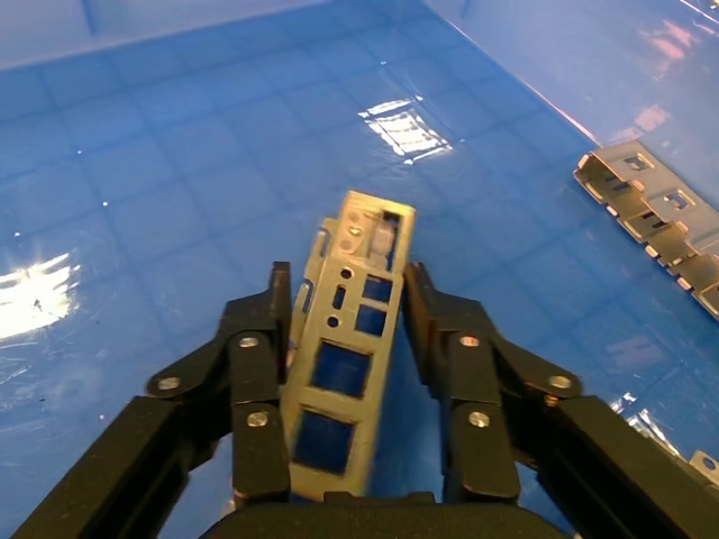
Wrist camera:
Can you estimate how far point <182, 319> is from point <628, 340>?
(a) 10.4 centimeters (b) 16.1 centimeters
b
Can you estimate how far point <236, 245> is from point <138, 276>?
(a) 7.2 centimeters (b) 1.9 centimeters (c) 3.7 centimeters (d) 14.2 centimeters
c
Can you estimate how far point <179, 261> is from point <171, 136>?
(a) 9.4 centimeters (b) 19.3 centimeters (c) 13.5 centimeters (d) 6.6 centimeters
d
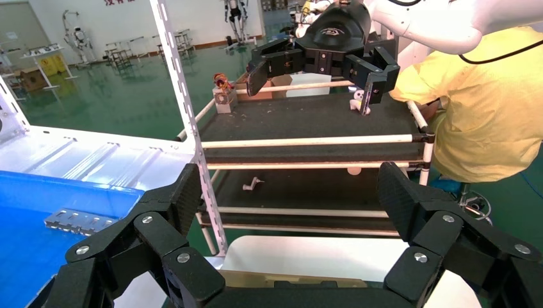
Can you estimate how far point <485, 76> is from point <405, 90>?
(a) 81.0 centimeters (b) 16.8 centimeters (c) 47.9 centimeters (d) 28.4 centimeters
d
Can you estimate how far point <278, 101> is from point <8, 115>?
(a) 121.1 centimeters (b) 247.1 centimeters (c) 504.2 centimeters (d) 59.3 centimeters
a
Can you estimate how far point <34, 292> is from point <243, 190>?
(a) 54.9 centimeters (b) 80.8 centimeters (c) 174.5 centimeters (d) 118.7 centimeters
d
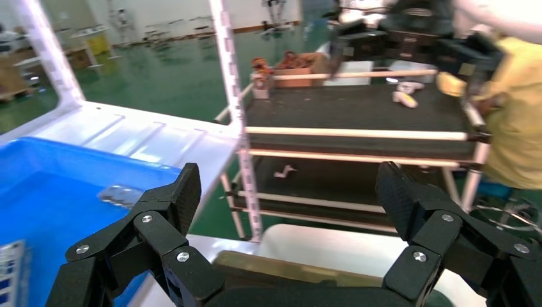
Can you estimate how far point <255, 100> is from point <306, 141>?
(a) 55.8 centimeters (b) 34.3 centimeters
a
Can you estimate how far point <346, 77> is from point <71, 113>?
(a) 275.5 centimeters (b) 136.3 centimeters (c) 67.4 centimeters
b
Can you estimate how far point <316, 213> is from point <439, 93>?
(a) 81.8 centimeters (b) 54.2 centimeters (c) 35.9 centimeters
a
